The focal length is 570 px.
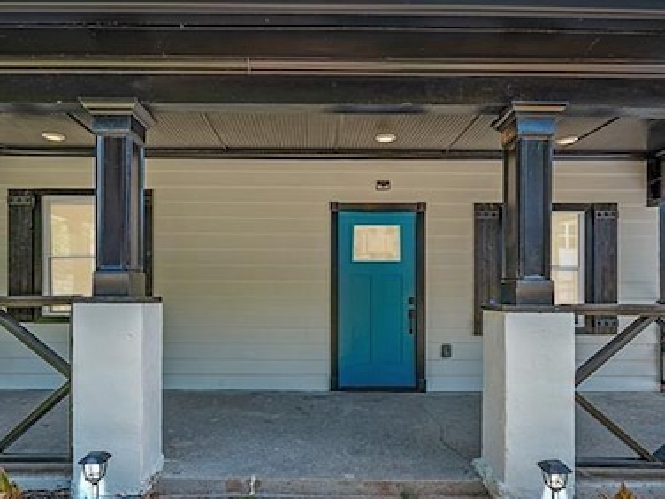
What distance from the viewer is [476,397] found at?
564 centimetres

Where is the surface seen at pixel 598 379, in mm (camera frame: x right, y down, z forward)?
(2757, 1351, 6027)

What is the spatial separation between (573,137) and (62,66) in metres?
4.15

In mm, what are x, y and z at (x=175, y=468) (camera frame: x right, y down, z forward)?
(-966, 1344, 3467)

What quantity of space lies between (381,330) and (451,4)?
3.50 meters

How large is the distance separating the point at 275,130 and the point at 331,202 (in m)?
1.17

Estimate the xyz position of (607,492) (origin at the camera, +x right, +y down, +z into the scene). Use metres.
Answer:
(1.57, 1.40, 3.33)

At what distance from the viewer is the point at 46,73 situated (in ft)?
10.7

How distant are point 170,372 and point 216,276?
1.08 meters

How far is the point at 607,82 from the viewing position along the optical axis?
11.3 ft

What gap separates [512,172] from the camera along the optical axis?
3.48 meters

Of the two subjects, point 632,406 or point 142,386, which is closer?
point 142,386

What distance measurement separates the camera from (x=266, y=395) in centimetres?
556

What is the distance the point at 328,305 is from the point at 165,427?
81.7 inches

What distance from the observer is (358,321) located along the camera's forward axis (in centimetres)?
582

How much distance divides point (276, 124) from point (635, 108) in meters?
2.63

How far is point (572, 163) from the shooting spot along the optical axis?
19.8 feet

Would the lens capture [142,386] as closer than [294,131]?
Yes

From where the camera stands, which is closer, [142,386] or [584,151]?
[142,386]

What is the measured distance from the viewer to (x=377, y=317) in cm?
584

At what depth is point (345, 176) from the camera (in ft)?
19.2
